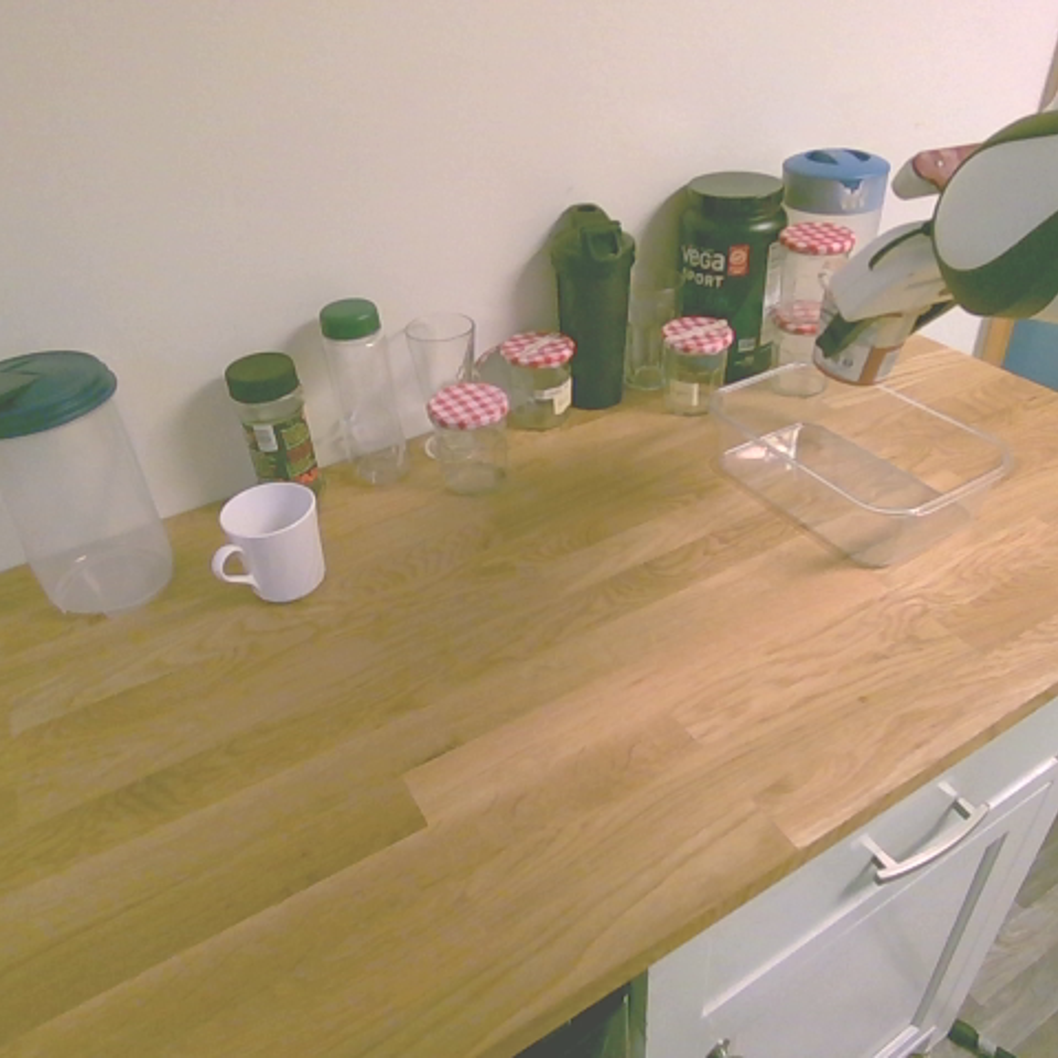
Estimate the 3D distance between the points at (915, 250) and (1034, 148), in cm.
15.4
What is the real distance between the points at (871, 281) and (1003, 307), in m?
0.155
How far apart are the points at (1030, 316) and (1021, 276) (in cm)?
4.1
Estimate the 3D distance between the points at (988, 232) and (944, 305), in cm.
28.3
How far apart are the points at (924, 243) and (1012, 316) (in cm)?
13.3
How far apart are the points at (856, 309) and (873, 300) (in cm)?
1.3
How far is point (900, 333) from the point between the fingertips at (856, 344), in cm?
3.7
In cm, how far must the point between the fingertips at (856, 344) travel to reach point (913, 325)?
4.9
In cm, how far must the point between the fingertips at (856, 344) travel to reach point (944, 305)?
8.0
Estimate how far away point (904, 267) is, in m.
0.585
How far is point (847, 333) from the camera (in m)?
0.712
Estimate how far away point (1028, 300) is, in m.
0.455
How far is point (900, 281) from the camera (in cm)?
59.6
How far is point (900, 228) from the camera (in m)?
0.589
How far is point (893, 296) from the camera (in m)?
0.622
